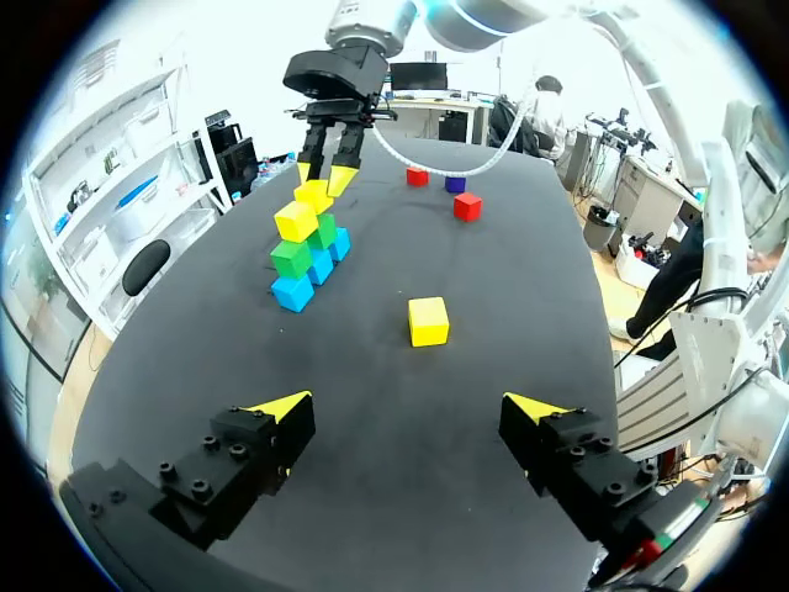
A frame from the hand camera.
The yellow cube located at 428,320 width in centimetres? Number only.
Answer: 3.2
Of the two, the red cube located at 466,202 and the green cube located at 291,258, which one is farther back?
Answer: red cube
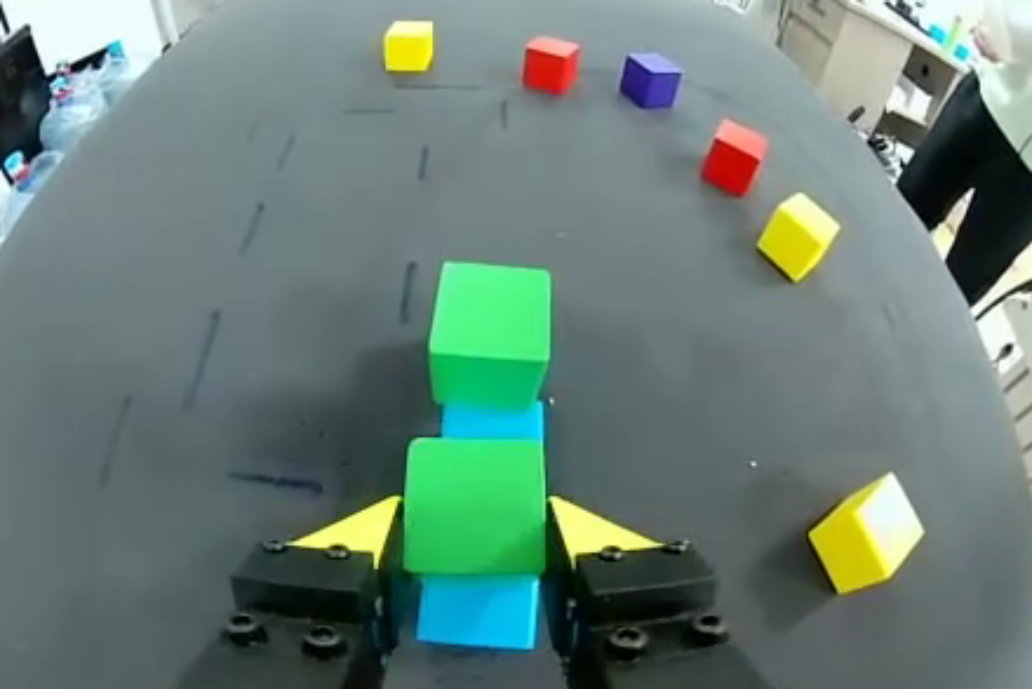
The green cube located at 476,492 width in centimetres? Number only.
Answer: 2.8
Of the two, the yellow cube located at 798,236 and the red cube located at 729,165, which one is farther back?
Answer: red cube
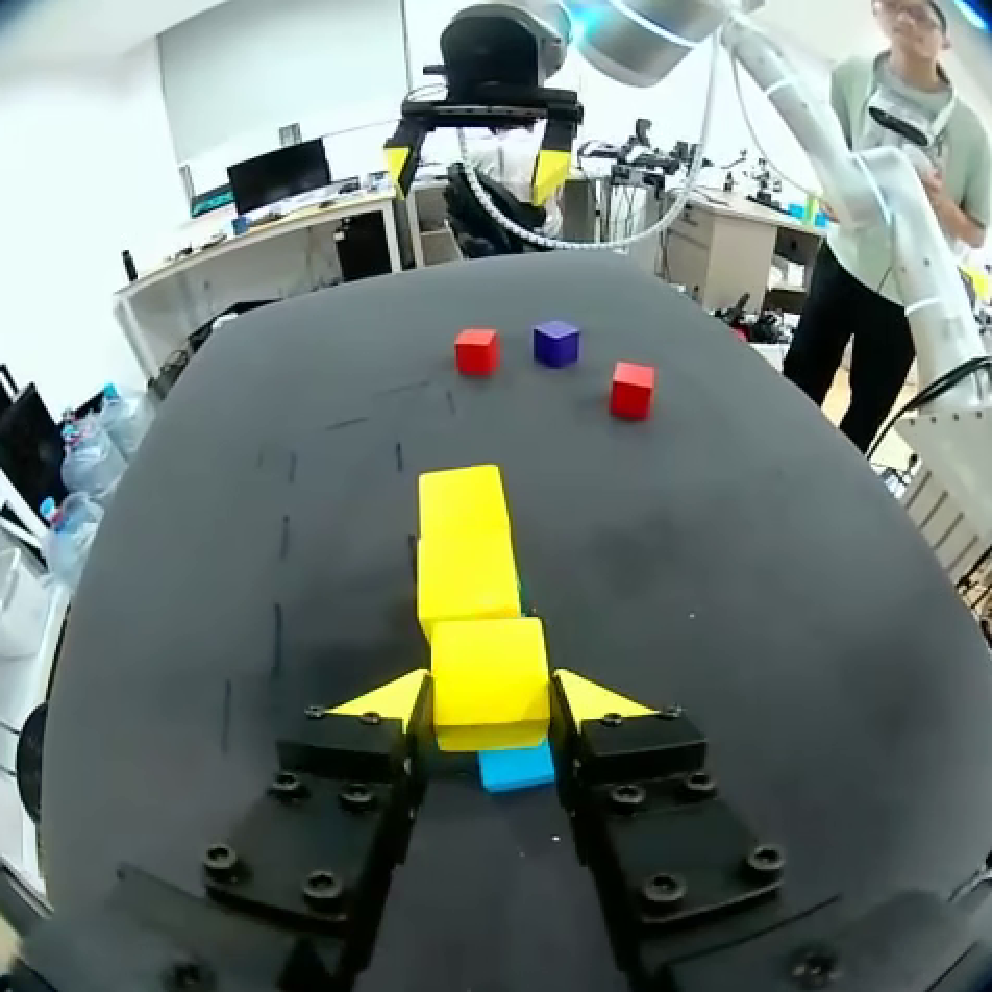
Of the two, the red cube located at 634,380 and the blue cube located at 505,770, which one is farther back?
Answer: red cube
